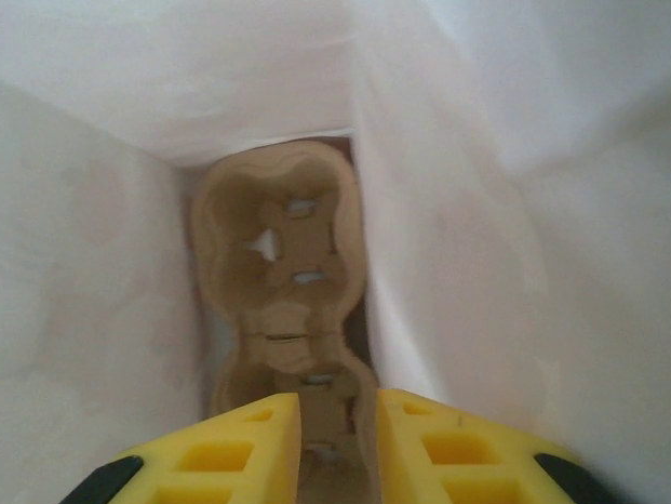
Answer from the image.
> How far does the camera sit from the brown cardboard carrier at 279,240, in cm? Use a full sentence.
The depth of the brown cardboard carrier at 279,240 is 28.6 cm.
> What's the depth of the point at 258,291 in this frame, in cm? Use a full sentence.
The camera is separated from the point at 258,291 by 27.5 cm.
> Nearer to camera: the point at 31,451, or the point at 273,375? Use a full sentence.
Between the point at 31,451 and the point at 273,375, the lens is nearest to the point at 31,451.
